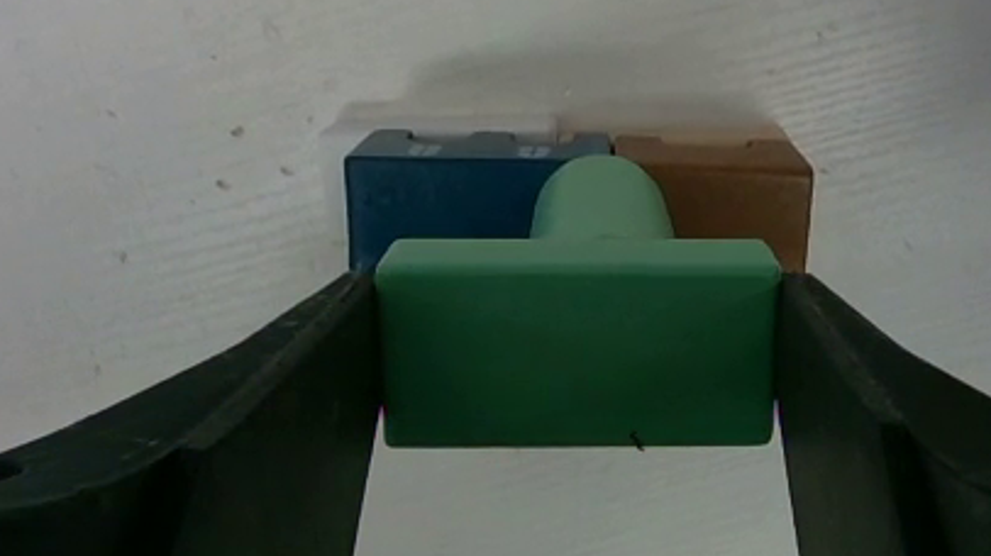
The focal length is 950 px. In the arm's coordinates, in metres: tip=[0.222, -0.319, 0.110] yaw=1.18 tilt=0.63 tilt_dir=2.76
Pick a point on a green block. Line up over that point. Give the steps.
Green block: at (574, 376)
Spot straight below the gripper: (570, 340)
Error right in the picture: about 0.001 m
Error up in the picture: about -0.003 m
Picture right, in the arm's axes = (cos(yaw), sin(yaw)) = (cos(1.18), sin(1.18)) = (0.381, 0.925)
Picture up, in the arm's axes = (-sin(yaw), cos(yaw)) = (-0.925, 0.381)
Move = error right * picture right + error up * picture up = 0.001 * (0.381, 0.925) + (-0.003) * (-0.925, 0.381) = (0.003, 0.000) m
Target = tip + move = (0.222, -0.319) + (0.003, 0.000) = (0.225, -0.319) m
Length of the move = sqrt(0.003^2 + 0.000^2) = 0.003 m
Already lined up (within 0.02 m)? 0.003 < 0.02, so yes
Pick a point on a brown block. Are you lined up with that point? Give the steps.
Brown block: at (731, 196)
Spot straight below the gripper: (570, 340)
Error right in the picture: about 0.033 m
Error up in the picture: about 0.006 m
Picture right, in the arm's axes = (cos(yaw), sin(yaw)) = (cos(1.18), sin(1.18)) = (0.381, 0.925)
Picture up, in the arm's axes = (-sin(yaw), cos(yaw)) = (-0.925, 0.381)
Move = error right * picture right + error up * picture up = 0.033 * (0.381, 0.925) + 0.006 * (-0.925, 0.381) = (0.007, 0.033) m
Target = tip + move = (0.222, -0.319) + (0.007, 0.033) = (0.229, -0.286) m
Length of the move = sqrt(0.007^2 + 0.033^2) = 0.034 m
Lined up (within 0.02 m)? 0.034 >= 0.02, so no
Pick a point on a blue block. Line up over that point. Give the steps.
Blue block: at (438, 188)
Spot straight below the gripper: (570, 340)
Error right in the picture: about -0.034 m
Error up in the picture: about 0.008 m
Picture right, in the arm's axes = (cos(yaw), sin(yaw)) = (cos(1.18), sin(1.18)) = (0.381, 0.925)
Picture up, in the arm's axes = (-sin(yaw), cos(yaw)) = (-0.925, 0.381)
Move = error right * picture right + error up * picture up = -0.034 * (0.381, 0.925) + 0.008 * (-0.925, 0.381) = (-0.020, -0.028) m
Target = tip + move = (0.222, -0.319) + (-0.020, -0.028) = (0.202, -0.347) m
Length of the move = sqrt((-0.020)^2 + (-0.028)^2) = 0.034 m
Already lined up (within 0.02 m)? 0.034 >= 0.02, so no
